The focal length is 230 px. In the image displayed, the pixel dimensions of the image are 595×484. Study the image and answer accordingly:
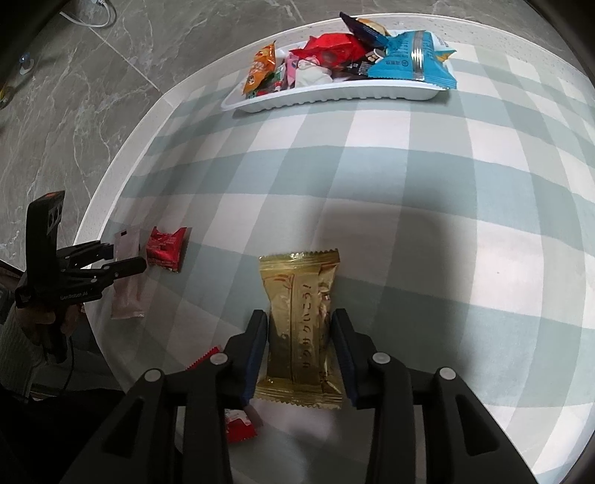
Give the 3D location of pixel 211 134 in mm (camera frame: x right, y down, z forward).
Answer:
(-125, -176, 280)

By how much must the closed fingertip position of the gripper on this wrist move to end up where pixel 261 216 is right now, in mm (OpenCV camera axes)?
(-29, -68, 48)

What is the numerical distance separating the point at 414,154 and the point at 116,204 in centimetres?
57.1

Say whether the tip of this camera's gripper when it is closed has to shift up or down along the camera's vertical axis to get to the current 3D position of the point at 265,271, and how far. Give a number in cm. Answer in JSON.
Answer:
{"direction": "up", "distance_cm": 2.8}

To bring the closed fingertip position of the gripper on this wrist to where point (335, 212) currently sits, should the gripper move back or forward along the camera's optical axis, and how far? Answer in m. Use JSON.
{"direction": "forward", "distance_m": 0.022}

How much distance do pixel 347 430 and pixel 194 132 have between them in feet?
1.401

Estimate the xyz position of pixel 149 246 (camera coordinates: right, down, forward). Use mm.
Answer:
(-165, -10, 216)

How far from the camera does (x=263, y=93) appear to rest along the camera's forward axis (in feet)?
0.775

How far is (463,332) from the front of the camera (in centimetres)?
9.3

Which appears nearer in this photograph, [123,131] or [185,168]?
[185,168]

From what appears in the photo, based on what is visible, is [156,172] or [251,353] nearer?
[251,353]

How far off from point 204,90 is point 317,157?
0.432 m

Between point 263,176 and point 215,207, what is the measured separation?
57mm

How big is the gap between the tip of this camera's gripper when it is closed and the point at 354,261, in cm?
4.7

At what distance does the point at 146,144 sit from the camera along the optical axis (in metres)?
0.454

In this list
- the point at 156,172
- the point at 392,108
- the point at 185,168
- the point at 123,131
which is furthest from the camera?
the point at 123,131

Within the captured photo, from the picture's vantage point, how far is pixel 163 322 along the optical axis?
0.188 meters

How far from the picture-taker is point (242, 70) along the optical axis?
1.103 ft

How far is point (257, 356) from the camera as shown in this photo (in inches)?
3.31

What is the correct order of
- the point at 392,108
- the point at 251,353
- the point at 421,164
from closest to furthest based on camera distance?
the point at 251,353 < the point at 421,164 < the point at 392,108

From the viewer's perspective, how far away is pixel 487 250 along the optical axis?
0.099 m

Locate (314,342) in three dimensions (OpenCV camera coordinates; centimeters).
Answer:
(0.8, 4.0, 10.0)

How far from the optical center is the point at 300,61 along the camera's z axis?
0.619 feet

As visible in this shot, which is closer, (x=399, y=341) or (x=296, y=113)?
(x=399, y=341)

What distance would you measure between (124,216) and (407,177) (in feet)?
1.503

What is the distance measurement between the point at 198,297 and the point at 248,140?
6.94 inches

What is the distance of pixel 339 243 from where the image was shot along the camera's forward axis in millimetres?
142
